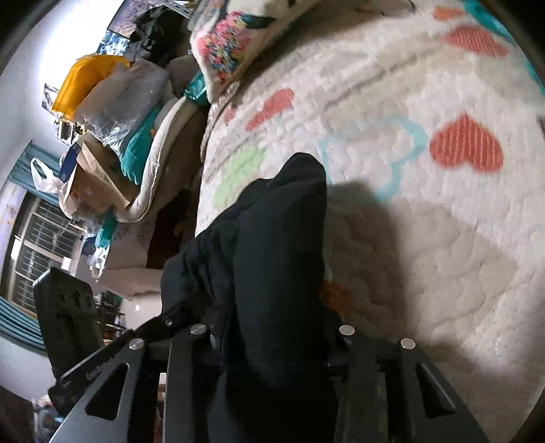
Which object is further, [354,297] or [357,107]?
[357,107]

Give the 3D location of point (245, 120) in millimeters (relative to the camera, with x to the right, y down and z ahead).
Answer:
(-40, -189, 310)

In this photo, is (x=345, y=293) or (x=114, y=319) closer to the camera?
(x=345, y=293)

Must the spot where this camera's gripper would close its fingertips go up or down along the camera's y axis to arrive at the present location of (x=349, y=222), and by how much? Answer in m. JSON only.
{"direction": "up", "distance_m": 0.046}

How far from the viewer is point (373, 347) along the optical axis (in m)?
0.065

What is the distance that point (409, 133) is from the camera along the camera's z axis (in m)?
0.124

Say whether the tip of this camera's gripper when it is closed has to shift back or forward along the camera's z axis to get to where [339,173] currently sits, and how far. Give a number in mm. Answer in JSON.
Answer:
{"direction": "forward", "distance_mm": 34}

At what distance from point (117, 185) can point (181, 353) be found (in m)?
0.801

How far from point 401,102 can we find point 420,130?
4.0cm

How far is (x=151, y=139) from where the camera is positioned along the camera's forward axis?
0.533 metres

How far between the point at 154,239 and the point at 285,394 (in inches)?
47.58

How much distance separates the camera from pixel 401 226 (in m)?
0.117

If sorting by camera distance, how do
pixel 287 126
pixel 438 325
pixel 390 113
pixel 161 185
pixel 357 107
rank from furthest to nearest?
pixel 161 185
pixel 287 126
pixel 357 107
pixel 390 113
pixel 438 325

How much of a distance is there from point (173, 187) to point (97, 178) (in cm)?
39.8

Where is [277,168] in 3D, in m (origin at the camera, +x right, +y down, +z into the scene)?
(0.009, -0.071, 0.215)

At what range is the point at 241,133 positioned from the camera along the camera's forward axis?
30.2 cm

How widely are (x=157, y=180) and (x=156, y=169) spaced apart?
40 millimetres

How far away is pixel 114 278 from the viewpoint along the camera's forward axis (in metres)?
1.090

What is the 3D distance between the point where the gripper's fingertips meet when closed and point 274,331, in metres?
0.044

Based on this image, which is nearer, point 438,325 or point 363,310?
point 438,325

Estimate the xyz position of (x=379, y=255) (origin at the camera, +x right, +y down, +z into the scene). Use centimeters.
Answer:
(7.2, 1.3, 12.3)

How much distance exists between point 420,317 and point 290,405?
8.6cm

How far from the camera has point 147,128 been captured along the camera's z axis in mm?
518

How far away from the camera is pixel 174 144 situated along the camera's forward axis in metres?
0.460

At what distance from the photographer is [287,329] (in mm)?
85

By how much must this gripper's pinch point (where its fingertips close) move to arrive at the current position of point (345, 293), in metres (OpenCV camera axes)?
(0.050, 0.003, 0.002)

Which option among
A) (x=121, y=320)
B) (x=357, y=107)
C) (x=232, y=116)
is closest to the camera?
(x=357, y=107)
